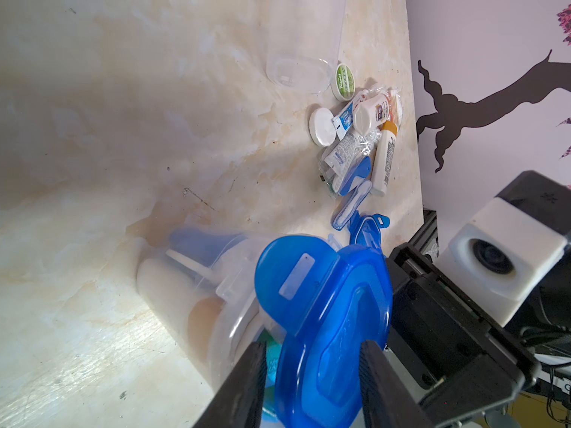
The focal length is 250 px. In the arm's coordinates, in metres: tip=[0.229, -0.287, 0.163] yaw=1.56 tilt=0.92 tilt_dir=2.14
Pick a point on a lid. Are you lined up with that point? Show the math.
Lid: at (327, 311)
Where the gripper would land, going straight down: (166, 282)
Gap right in the image: about 0.004 m
Gap up in the image: about 0.017 m, ignoring height (the point only appears below the landing spot because of the viewpoint)
Image right, in the arm's axes = (cos(yaw), sin(yaw)) = (cos(1.56), sin(1.56)) = (0.011, 1.000)
Image up, in the arm's axes = (-sin(yaw), cos(yaw)) = (-1.000, 0.011)
Move = gap right * image right + gap up * image up = 0.004 * (0.011, 1.000) + 0.017 * (-1.000, 0.011) = (-0.017, 0.004) m
Goal = tip + move = (0.229, -0.287) + (-0.017, 0.004) = (0.212, -0.283) m
Length of the move = sqrt((-0.017)^2 + 0.004^2) = 0.017 m
Lined up (within 0.02 m)? 0.017 < 0.02, so yes
